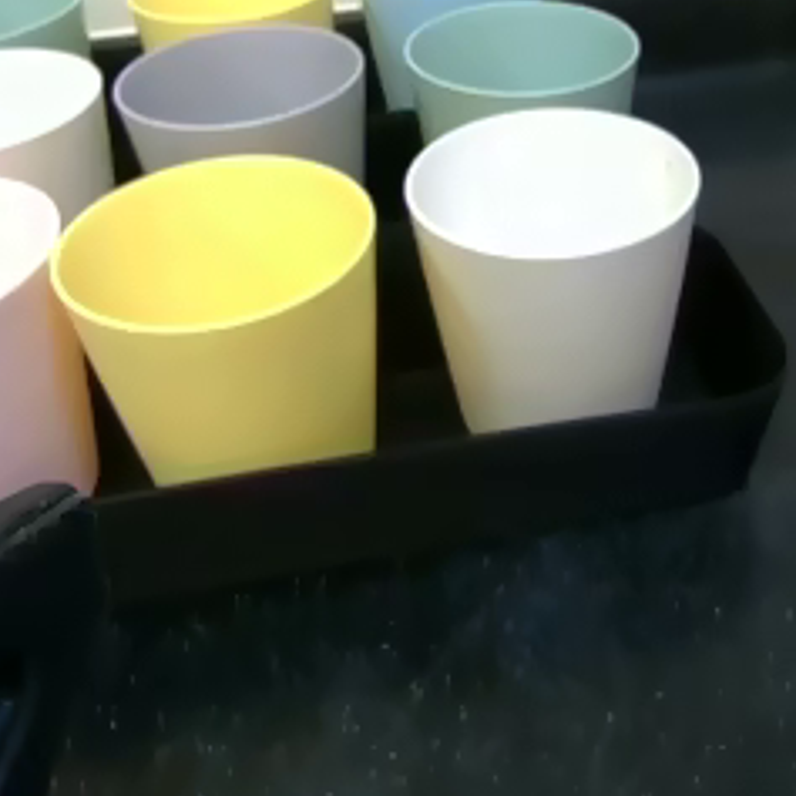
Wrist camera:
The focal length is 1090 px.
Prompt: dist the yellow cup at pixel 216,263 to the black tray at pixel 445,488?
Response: 8.5 cm

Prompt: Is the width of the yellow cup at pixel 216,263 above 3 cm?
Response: yes

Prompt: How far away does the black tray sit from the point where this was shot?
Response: 26.6 cm

